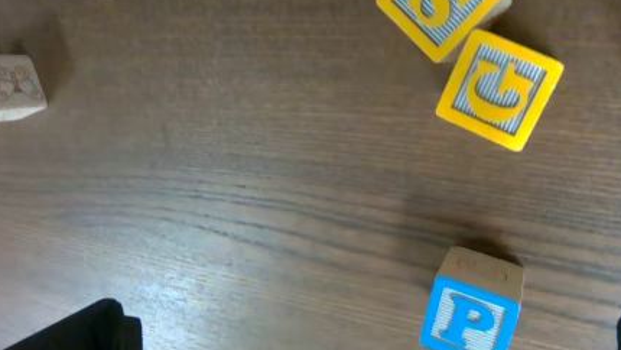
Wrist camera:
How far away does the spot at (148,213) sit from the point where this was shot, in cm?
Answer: 26.4 centimetres.
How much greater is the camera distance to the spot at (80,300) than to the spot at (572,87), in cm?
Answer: 15.3 centimetres.
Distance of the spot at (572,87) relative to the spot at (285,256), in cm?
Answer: 14.5 centimetres.
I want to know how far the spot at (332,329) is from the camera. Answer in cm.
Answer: 22.7 centimetres.
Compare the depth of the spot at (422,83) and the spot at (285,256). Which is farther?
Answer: The spot at (285,256).
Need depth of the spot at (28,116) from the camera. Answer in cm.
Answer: 29.0 centimetres.
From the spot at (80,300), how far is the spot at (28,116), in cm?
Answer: 11.6 centimetres.
